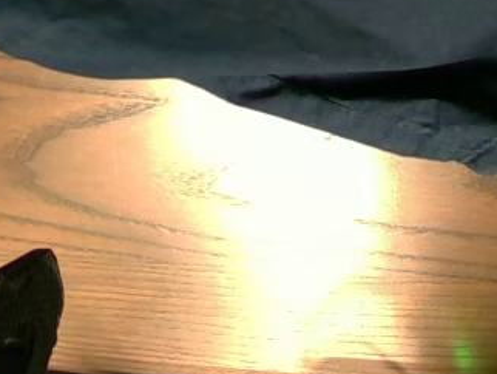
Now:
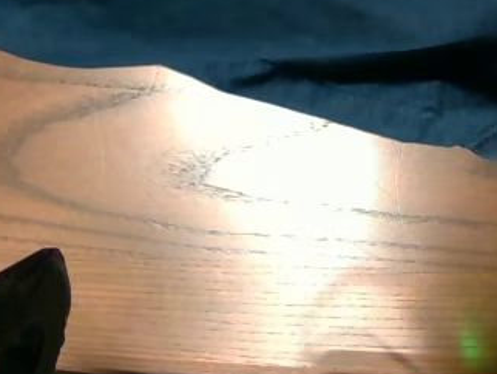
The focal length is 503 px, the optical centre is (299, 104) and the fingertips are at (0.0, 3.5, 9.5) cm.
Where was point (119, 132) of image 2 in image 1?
[134, 139]
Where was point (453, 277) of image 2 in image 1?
[447, 287]
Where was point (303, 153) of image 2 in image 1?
[307, 164]
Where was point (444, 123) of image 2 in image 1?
[440, 139]
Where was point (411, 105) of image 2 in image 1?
[409, 121]
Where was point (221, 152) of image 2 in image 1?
[229, 161]
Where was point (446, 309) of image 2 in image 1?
[441, 319]
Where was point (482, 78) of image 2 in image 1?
[477, 96]
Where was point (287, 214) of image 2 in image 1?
[291, 222]
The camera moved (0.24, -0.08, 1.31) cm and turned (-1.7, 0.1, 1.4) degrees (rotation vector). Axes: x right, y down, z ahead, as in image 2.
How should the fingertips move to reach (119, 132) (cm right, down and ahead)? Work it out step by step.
Match in image 1: (134, 139)
Lens distortion: small
Without the rotation = (134, 139) rotated by (1.7, -0.1, -1.4) degrees = (134, 128)
Disparity in x = 134 − 119 = 15 px
Pixels from centre = 134 − 299 = -165 px
Depth = (focal length × move right − pixels from centre × move ahead) ÷ disparity = (503 × 0.24 − (-165) × 1.31) ÷ 15 = (120.72 − (-216.15)) ÷ 15 = 336.87 ÷ 15 = 22.5 cm
Right of the camera = (x − centre x) × depth ÷ focal length = (119 − 299) × 22.5 ÷ 503 = -8.1 cm
Down from the camera = (y − centre y) × depth ÷ focal length = (132 − 104) × 22.5 ÷ 503 = 1.3 cm
From the fingertips = (right, down, depth) − fingertips = (-8.1, 1.3, 22.5) − (0.0, 3.5, 9.5) = (-8.1, -2.2, 13.0) cm
If I closed now, would that point be between the fingertips? no
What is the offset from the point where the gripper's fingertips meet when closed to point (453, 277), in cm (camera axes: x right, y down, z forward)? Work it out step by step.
Match in image 1: (447, 287)
Lens distortion: small
Without the rotation = (447, 287) rotated by (1.7, -0.1, -1.4) degrees = (449, 267)
Disparity in y = 267 − 277 = -10 px
Pixels from centre = 267 − 104 = 163 px
Depth = (focal length × move down − pixels from centre × move ahead) ÷ disparity = (503 × (-0.08) − 163 × 1.31) ÷ (-10) = (-40.24 − 213.53) ÷ (-10) = -253.77 ÷ (-10) = 25.4 cm
Right of the camera = (x − centre x) × depth ÷ focal length = (453 − 299) × 25.4 ÷ 503 = 7.8 cm
Down from the camera = (y − centre y) × depth ÷ focal length = (277 − 104) × 25.4 ÷ 503 = 8.7 cm
From the fingertips = (right, down, depth) − fingertips = (7.8, 8.7, 25.4) − (0.0, 3.5, 9.5) = (7.8, 5.2, 15.9) cm
If I closed now, would that point be between the fingertips? no
